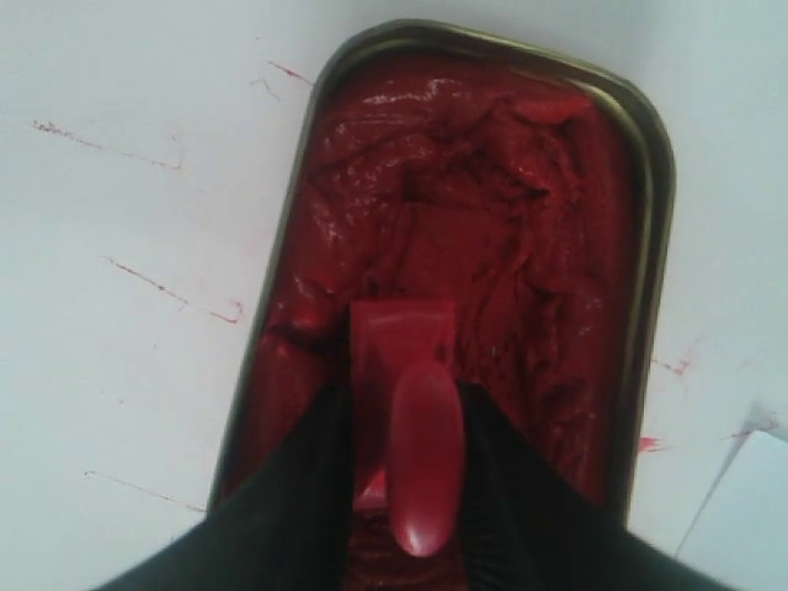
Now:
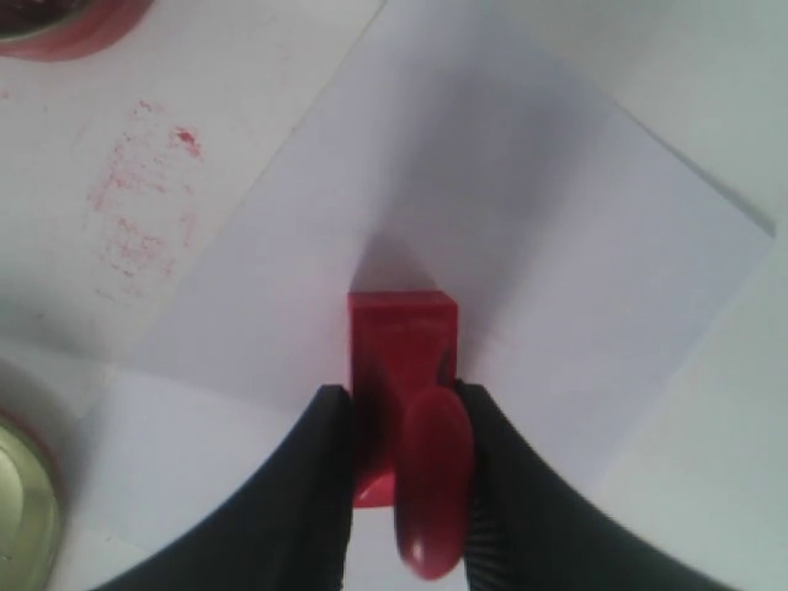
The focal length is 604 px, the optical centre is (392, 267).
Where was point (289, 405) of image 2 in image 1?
out of view
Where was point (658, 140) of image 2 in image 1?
out of view
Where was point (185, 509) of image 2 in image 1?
out of view
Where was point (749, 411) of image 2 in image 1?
out of view
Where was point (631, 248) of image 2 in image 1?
out of view
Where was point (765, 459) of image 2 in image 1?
out of view
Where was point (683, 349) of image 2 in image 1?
out of view
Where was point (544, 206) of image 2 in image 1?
out of view
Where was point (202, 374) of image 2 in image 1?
out of view
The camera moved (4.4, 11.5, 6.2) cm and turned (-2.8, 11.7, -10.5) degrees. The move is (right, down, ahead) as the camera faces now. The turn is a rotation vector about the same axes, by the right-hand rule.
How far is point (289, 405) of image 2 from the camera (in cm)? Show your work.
In image 1: out of view, so can't triangulate
Estimated depth ≈ 13.5 cm
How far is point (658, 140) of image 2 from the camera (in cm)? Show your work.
In image 1: out of view, so can't triangulate
Estimated depth ≈ 13.8 cm
